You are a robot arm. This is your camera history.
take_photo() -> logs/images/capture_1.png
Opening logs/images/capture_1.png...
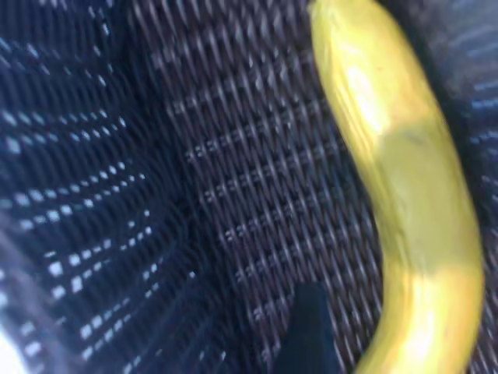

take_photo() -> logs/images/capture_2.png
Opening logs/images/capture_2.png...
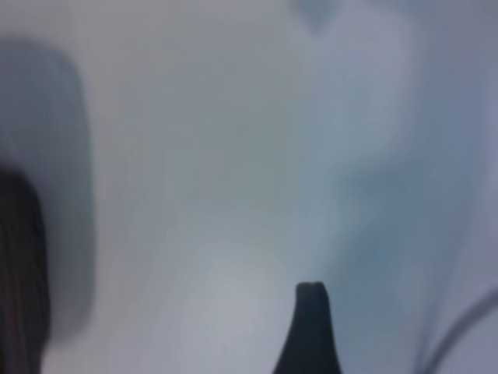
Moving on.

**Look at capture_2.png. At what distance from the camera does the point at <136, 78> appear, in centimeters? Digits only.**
30.1

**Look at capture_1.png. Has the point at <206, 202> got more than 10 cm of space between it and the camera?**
Yes

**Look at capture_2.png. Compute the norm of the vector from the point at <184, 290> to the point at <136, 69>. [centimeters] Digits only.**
17.5

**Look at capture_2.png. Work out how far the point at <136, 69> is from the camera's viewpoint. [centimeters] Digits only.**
30.0

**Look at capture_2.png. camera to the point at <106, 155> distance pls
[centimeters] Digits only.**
31.1

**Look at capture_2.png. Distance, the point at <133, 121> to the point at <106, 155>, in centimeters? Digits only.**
3.4

